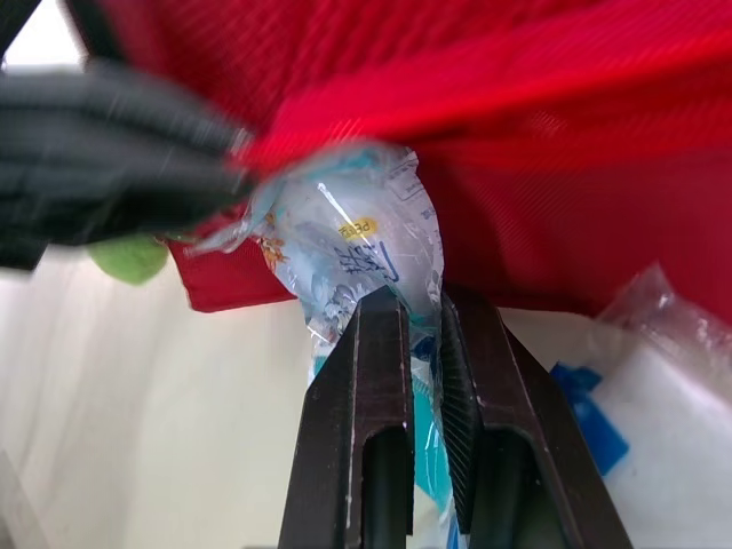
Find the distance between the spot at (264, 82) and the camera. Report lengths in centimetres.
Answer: 10.2 centimetres.
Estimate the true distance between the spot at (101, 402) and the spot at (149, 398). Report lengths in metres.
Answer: 0.042 metres.
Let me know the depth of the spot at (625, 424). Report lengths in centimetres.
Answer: 6.9 centimetres.
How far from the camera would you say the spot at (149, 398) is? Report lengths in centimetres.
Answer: 19.2 centimetres.
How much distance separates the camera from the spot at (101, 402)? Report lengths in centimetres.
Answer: 21.5 centimetres.
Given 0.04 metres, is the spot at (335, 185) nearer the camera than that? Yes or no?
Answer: No.
